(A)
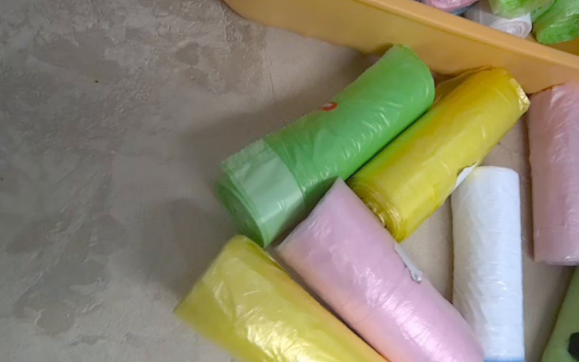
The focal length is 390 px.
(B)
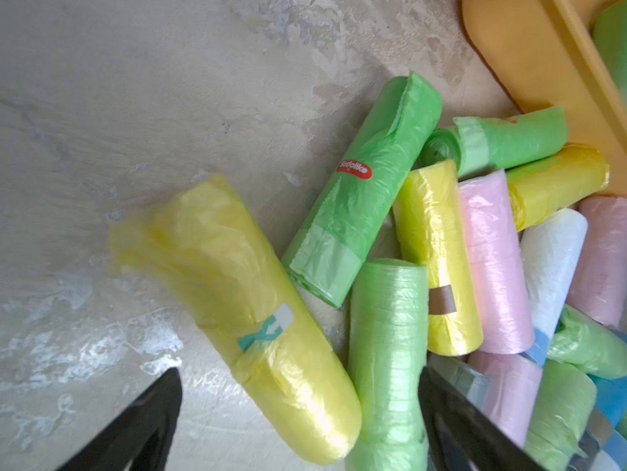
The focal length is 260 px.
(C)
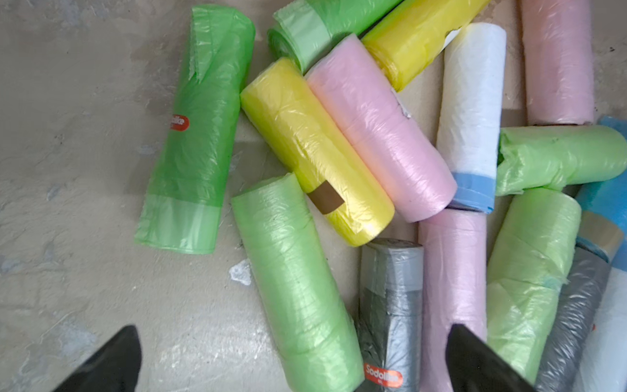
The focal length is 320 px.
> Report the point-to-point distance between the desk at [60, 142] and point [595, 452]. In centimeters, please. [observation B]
49 cm
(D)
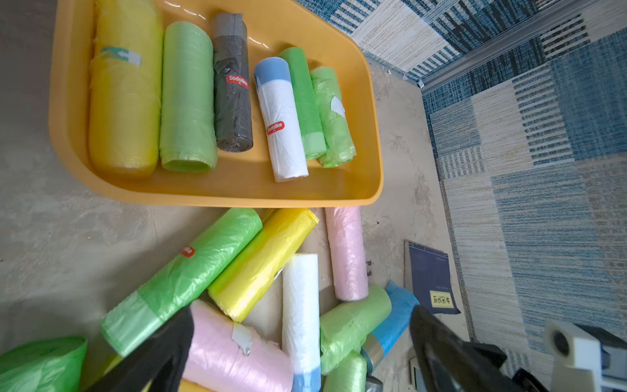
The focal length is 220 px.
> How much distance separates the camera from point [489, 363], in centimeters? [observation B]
23 cm
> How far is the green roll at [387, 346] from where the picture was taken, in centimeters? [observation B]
16 cm
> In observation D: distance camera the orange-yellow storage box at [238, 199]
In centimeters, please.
19 cm
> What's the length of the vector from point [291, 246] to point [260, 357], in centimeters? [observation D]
10 cm
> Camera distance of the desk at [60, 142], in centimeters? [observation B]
12 cm
